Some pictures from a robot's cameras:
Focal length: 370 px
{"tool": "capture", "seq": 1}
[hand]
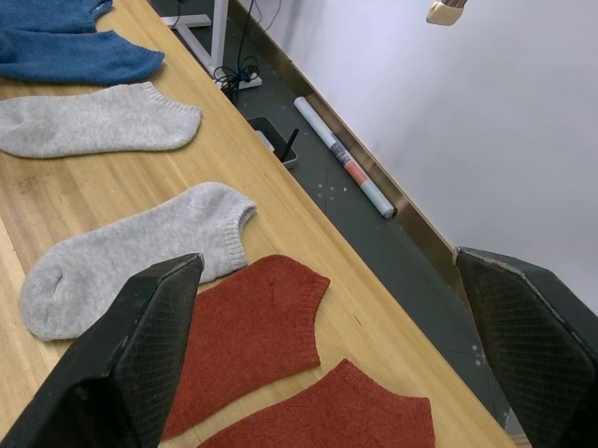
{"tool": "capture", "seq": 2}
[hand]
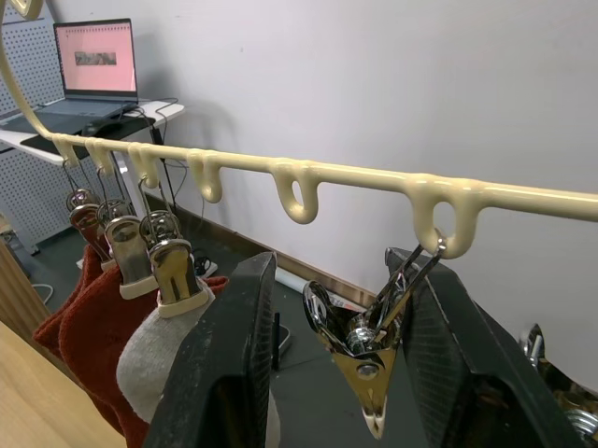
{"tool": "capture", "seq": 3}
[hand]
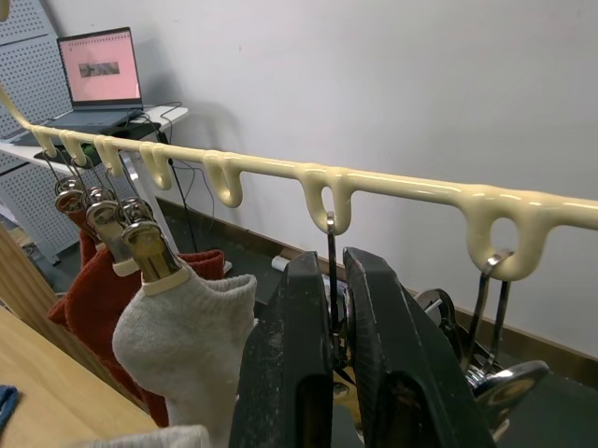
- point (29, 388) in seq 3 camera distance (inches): 13.1
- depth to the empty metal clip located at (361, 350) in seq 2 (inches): 3.5
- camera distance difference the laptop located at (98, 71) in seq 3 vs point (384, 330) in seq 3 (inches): 40.6
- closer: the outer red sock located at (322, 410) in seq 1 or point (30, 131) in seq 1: outer red sock located at (322, 410) in seq 1
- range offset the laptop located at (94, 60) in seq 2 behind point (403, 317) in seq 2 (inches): 38.9
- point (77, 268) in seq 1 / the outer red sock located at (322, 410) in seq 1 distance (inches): 7.2
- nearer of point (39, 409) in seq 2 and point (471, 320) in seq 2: point (471, 320) in seq 2
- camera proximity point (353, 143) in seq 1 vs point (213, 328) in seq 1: point (213, 328) in seq 1
